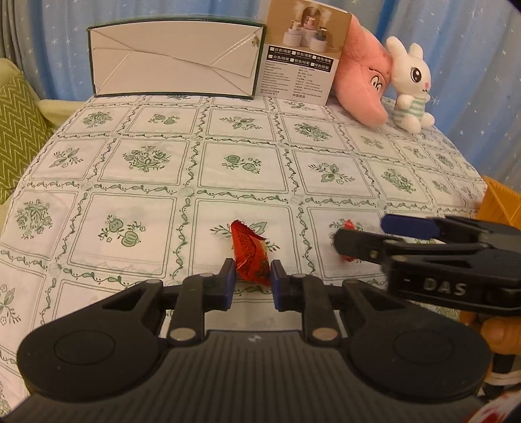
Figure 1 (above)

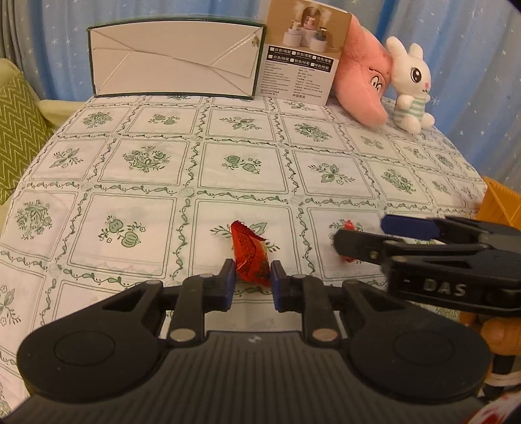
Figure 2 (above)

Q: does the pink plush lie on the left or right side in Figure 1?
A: right
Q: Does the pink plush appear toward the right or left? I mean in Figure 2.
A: right
